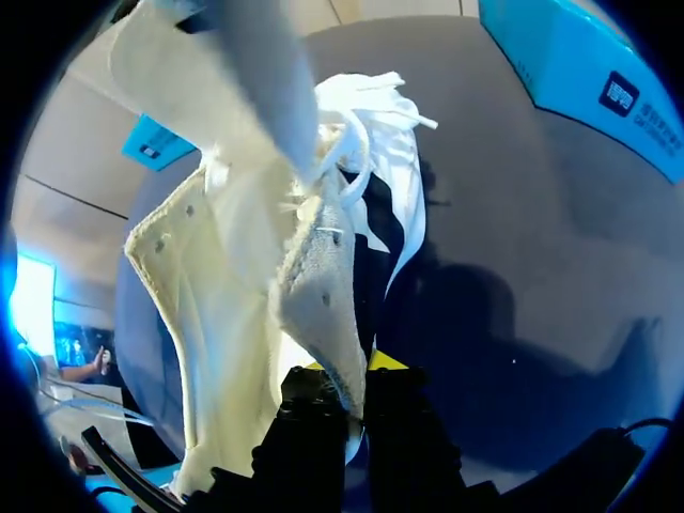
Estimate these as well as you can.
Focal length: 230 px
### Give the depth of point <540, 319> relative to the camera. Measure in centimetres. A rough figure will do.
12 cm

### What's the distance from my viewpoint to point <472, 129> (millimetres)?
157 mm

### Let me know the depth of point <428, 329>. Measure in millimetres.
144 mm

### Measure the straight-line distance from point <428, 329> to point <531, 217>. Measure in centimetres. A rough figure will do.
12 cm

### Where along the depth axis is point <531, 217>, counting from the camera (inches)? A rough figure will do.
5 in

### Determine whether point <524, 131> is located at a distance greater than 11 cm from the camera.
Yes

